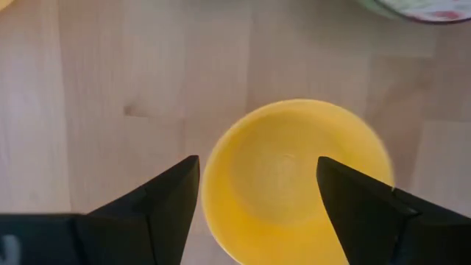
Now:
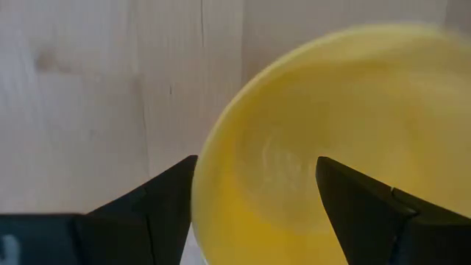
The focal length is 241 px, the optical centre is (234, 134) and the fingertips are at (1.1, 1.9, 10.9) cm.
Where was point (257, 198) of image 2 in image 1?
[252, 203]
